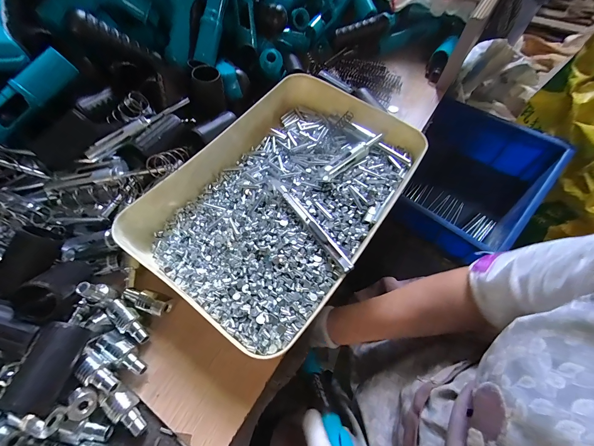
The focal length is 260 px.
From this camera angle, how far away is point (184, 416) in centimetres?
23.6

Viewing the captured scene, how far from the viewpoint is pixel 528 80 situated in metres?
0.746

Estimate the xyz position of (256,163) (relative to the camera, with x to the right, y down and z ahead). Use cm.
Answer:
(-5.6, -8.3, 36.5)

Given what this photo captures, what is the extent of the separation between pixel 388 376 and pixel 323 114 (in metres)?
0.405

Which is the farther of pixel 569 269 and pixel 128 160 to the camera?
pixel 128 160

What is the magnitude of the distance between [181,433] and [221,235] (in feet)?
0.597

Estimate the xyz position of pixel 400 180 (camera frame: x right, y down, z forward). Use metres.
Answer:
(0.130, -0.053, 0.329)

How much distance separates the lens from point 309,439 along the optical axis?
0.272m

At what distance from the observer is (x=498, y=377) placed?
0.685ft

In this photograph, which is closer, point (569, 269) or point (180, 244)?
point (569, 269)

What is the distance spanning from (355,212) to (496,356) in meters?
0.178

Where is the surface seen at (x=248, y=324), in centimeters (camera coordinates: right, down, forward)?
(-4.3, 9.0, 23.2)

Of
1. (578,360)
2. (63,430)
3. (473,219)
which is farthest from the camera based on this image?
(473,219)

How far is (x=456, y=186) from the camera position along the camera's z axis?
0.658m

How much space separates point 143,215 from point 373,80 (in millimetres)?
416

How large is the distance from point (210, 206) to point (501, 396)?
0.326 m

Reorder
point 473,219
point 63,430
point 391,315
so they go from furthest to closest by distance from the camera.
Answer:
point 473,219, point 391,315, point 63,430

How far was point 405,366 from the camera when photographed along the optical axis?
390 millimetres

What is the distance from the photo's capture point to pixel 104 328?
0.866 ft

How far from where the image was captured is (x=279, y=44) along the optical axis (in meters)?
0.445

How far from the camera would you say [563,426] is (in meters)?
0.156

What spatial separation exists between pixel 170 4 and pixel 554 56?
1715 millimetres
